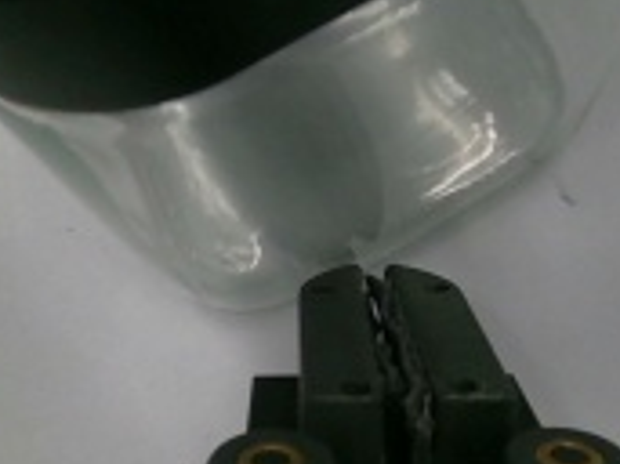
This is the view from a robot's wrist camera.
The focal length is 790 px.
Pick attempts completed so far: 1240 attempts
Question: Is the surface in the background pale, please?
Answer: Yes, the background surface is pale.

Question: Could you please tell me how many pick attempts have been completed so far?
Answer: So far, 1240 pick attempts have been completed.

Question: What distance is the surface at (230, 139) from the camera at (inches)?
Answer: 4.4 inches

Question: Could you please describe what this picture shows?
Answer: A dark gripper with two jaws is next to a clear, shiny container with a large black part, on a pale surface.

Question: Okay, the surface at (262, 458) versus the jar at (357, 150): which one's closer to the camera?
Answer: The surface at (262, 458)

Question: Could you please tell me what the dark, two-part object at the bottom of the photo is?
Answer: The gripper's jaws

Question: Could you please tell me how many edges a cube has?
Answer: Twelve edges

